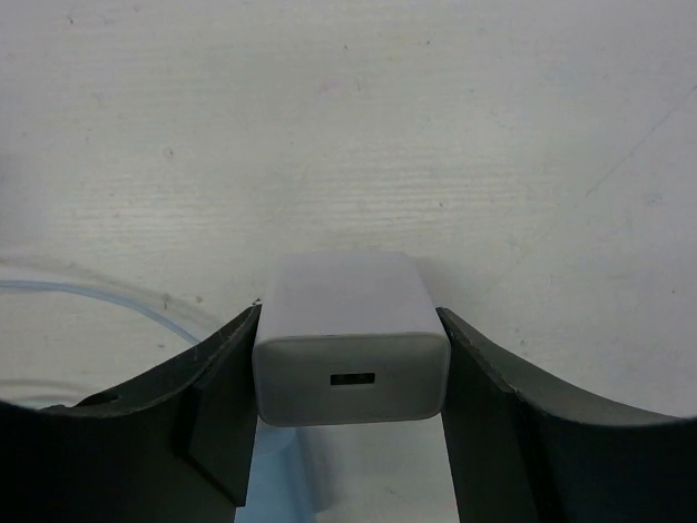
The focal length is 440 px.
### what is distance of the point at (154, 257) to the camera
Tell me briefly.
Somewhere near 7.7 inches.

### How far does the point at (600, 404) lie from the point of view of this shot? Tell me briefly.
Depth: 2.8 inches.

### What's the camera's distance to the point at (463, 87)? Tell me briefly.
The point at (463, 87) sits about 7.3 inches away.

